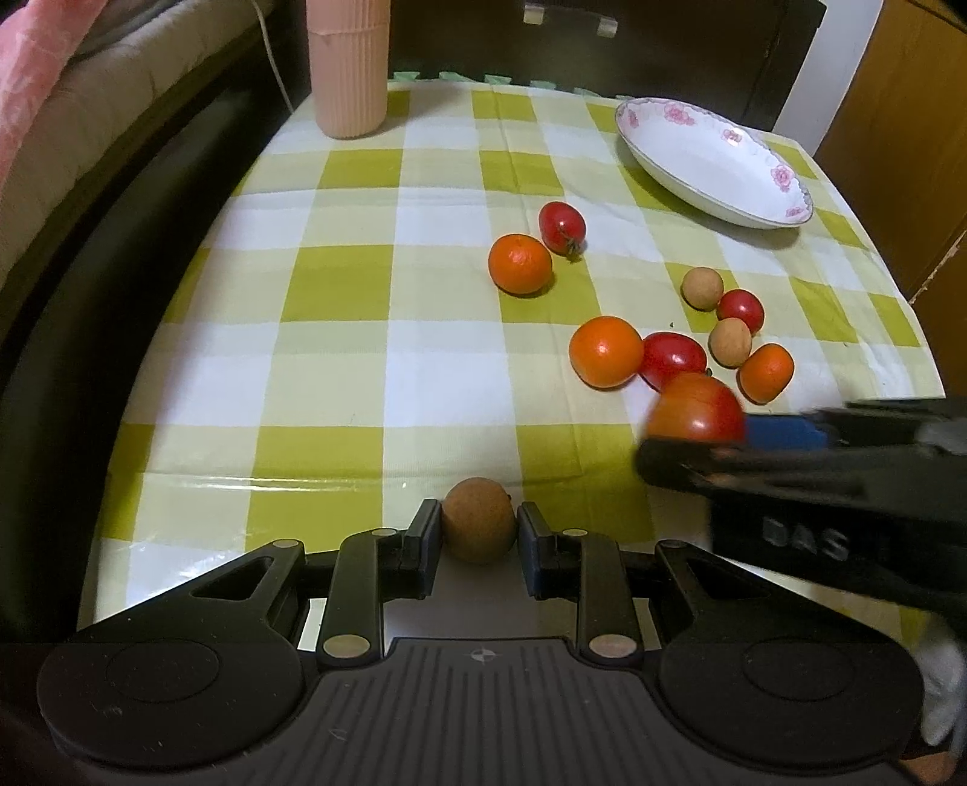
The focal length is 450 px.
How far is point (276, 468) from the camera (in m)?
0.17
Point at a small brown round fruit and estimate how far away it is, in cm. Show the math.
Pixel: (478, 511)
Edge pixels: (479, 477), (479, 563)
Size in pixels = 563 − 477 = 86 px
True size ≈ 2.9 cm
Depth = focal length × true size ÷ size in pixels = 450 × 2.9 ÷ 86 = 15.2 cm
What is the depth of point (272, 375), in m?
0.19
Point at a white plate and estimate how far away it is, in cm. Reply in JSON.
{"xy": [706, 159], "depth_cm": 32.7}
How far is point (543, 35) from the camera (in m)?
0.33
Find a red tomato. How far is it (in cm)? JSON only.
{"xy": [669, 353], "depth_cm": 19.9}
